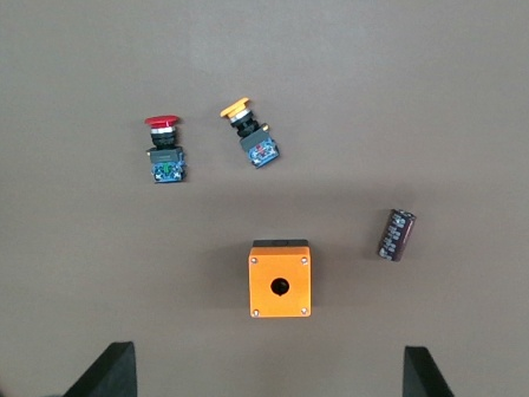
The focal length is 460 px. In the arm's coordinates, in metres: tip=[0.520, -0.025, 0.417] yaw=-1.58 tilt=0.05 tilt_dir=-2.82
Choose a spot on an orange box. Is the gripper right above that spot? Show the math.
Orange box: at (280, 280)
Going straight down, the gripper lands at: (286, 184)
Error right in the picture ≈ -0.010 m
Error up in the picture ≈ -0.109 m
Picture right, in the arm's axes = (cos(yaw), sin(yaw)) = (cos(-1.58), sin(-1.58)) = (-0.009, -1.000)
Picture up, in the arm's axes = (-sin(yaw), cos(yaw)) = (1.000, -0.009)
Move = error right * picture right + error up * picture up = -0.010 * (-0.009, -1.000) + (-0.109) * (1.000, -0.009) = (-0.109, 0.011) m
Goal = tip + move = (0.520, -0.025) + (-0.109, 0.011) = (0.411, -0.014) m
Distance to move = sqrt((-0.109)^2 + 0.011^2) = 0.110 m
Lined up (within 0.02 m)? 0.110 >= 0.02, so no
